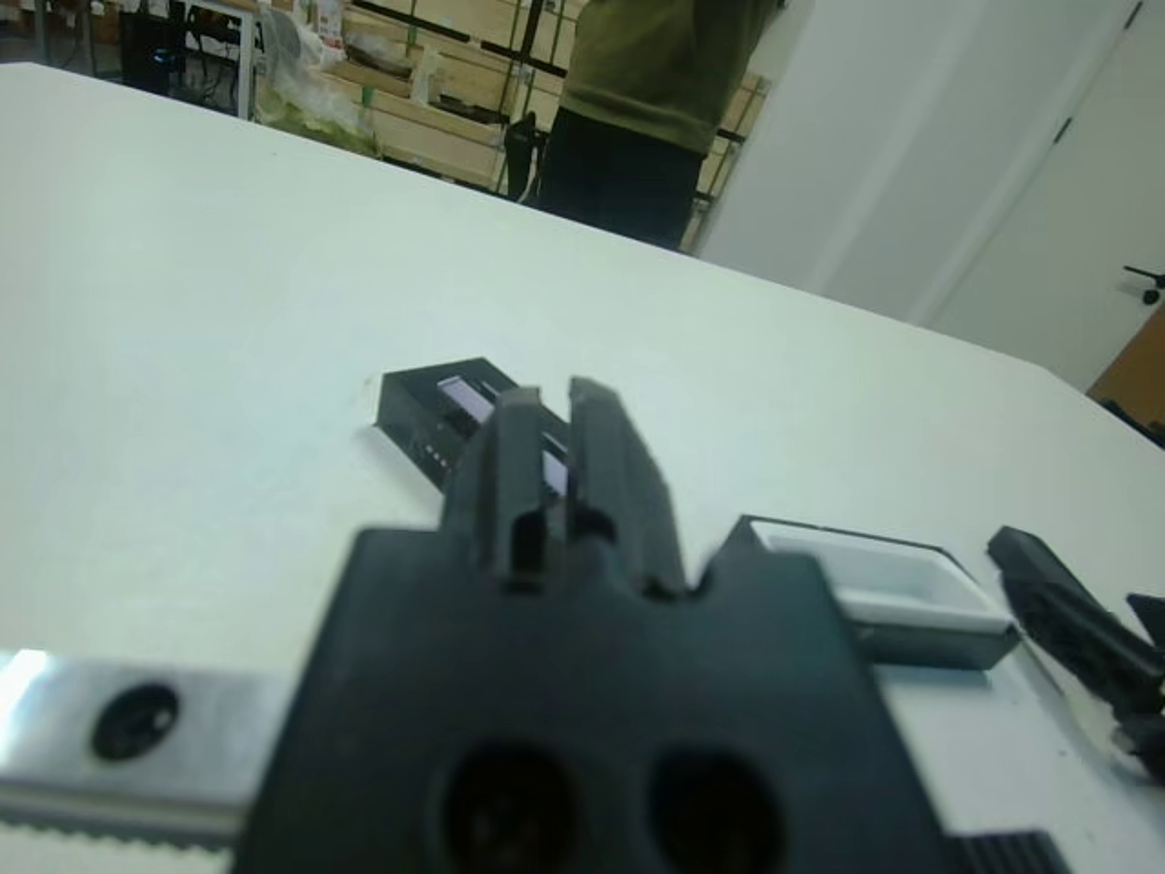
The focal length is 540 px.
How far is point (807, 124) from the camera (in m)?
2.26
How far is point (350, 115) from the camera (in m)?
2.13
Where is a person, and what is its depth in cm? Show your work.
Position in the image: (656, 73)
Endpoints: (566, 75), (717, 124)
Size in pixels = sqrt((717 - 566)**2 + (124 - 75)**2) = 159 px
Real size ~ 30.2 cm
Distance = focal length * real size / size in pixels = 540 * 30.2 / 159 = 102.6 cm
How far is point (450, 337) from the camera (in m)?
0.32
